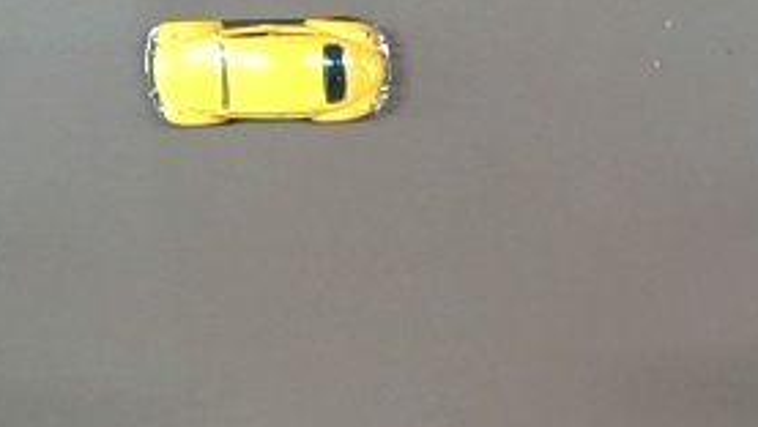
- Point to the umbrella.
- Can't see any umbrella.
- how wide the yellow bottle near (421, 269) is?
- Yellow bottle not visible.
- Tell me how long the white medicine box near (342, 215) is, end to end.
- Not in view.
